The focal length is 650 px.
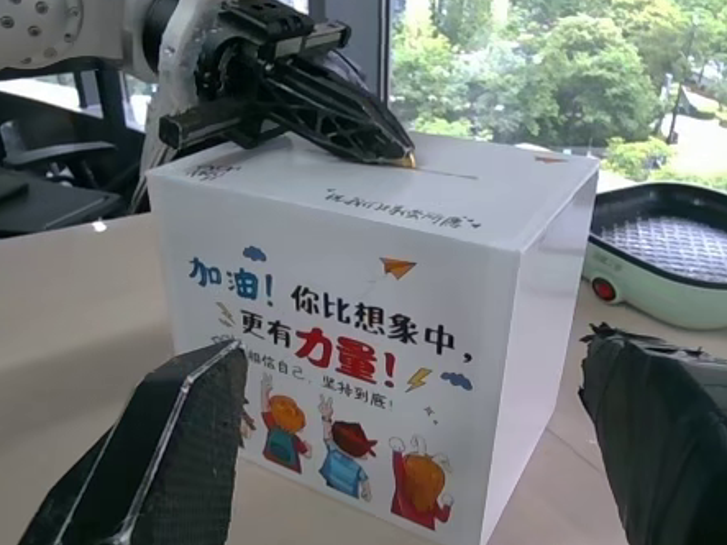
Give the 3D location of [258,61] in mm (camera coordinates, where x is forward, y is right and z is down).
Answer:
(299, -48, -96)

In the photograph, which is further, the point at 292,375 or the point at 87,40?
the point at 87,40

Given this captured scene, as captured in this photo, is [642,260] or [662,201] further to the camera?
[662,201]

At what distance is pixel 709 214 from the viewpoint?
22.06 inches

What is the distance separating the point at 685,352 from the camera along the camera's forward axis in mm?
85

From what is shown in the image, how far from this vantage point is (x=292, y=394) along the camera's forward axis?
0.294 meters

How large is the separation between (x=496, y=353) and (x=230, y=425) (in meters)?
0.152

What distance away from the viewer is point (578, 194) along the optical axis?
0.272 metres

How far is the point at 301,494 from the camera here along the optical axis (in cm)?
30.9

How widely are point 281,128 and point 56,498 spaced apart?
0.287m

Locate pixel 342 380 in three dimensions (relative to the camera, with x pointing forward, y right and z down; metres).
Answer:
(0.274, -0.009, 0.046)

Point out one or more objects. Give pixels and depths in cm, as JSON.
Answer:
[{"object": "box", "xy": [363, 322], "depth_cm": 25.8}]

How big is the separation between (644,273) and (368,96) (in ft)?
0.842

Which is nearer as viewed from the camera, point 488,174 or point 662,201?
point 488,174

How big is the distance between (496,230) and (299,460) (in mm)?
153

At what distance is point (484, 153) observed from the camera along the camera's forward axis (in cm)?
31.1

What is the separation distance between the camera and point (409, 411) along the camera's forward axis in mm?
260

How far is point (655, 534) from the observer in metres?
0.078
